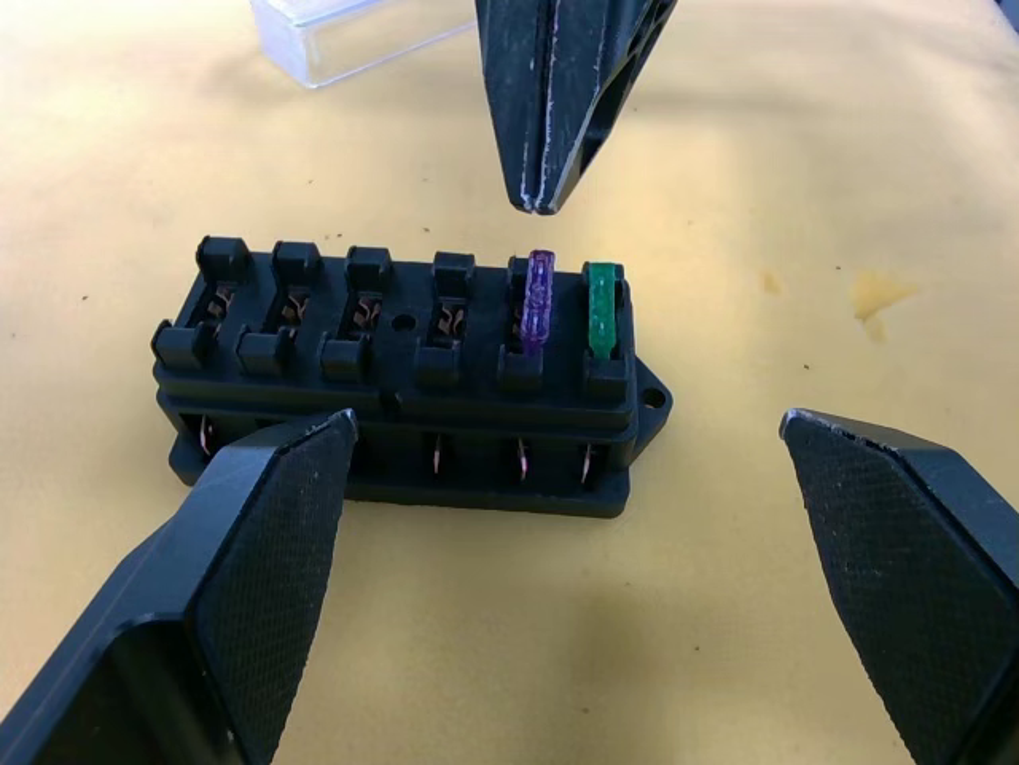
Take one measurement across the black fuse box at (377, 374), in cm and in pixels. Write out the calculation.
Physical size ≈ 10.3 cm
Edges: (157, 359), (670, 394)
Apparent size = √((670 - 157)² + (394 - 359)²) = 514 px
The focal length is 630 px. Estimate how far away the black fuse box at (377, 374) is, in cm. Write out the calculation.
Distance from the camera = focal length × physical size / apparent size = 630 × 10.3 / 514 = 12.6 cm
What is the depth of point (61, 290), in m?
0.16
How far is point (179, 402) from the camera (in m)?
0.12
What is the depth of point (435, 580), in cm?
12.4
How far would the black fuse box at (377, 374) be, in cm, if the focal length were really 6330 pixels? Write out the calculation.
Distance from the camera = focal length × physical size / apparent size = 6330 × 10.3 / 514 = 126.8 cm
